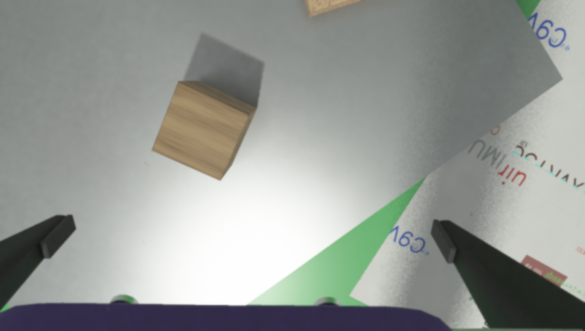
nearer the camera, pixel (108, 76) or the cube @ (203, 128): The cube @ (203, 128)
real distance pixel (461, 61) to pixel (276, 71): 0.13 m
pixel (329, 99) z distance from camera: 0.26 m
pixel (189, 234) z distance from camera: 0.29 m
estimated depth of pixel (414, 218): 0.28 m
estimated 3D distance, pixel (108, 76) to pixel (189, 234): 0.13 m
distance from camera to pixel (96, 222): 0.28 m
